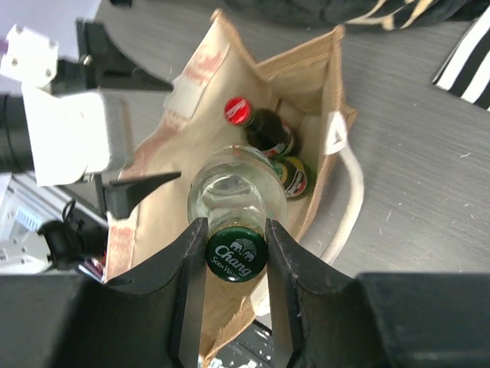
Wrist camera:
Depth to the black-and-white striped cloth, please. Answer in cm. No need to be exact.

42

Can you estimate how wide the red cap actually is? Answer in cm. No need to be exact.

3

